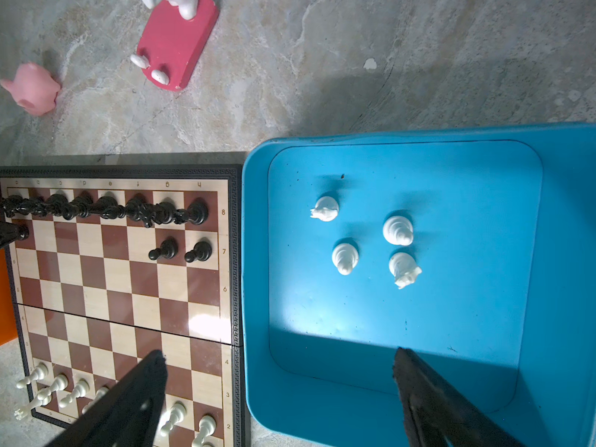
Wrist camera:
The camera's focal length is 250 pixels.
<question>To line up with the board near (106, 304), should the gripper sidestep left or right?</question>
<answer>left</answer>
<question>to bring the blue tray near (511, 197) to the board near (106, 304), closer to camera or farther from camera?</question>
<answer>farther</answer>
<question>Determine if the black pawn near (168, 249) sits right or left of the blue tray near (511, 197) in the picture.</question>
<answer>left</answer>
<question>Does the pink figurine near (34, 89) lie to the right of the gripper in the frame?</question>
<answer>no</answer>
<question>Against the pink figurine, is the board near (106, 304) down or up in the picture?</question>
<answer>down</answer>
